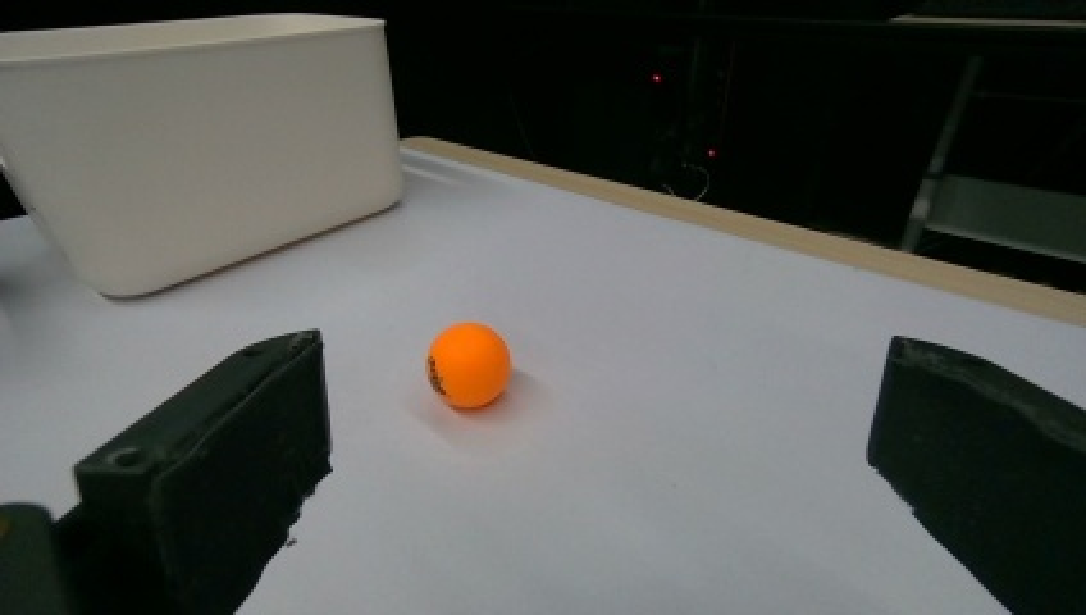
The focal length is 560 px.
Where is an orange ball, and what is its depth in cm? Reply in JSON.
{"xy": [467, 367], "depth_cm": 24.8}
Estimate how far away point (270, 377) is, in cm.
6.2
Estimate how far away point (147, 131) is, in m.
0.327
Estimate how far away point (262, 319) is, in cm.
34.3
